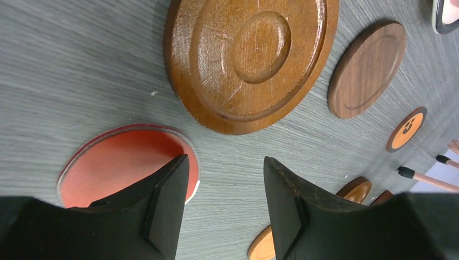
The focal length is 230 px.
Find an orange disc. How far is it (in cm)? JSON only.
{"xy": [405, 131], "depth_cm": 35.7}
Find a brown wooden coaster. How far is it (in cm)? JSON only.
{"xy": [370, 60], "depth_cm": 19.7}
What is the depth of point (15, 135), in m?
0.100
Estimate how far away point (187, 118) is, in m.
0.141
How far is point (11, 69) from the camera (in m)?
0.087
